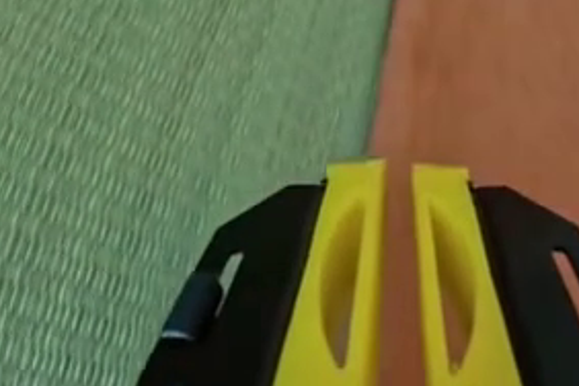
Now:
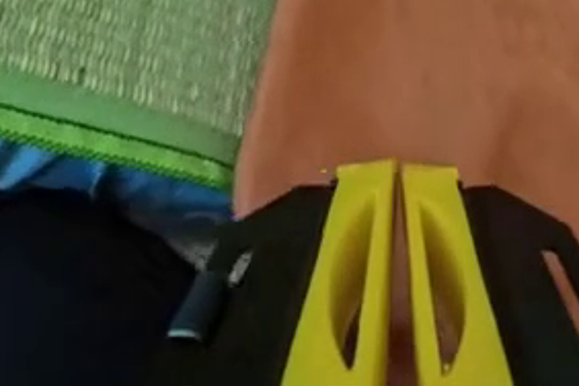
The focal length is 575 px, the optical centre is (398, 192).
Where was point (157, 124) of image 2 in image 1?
out of view
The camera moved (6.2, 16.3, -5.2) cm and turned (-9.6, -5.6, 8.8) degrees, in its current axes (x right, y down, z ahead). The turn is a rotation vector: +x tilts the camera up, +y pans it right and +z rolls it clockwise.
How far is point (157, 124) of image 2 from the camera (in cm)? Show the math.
In image 1: out of view, so can't triangulate
Depth by eye ≈ 27.0 cm
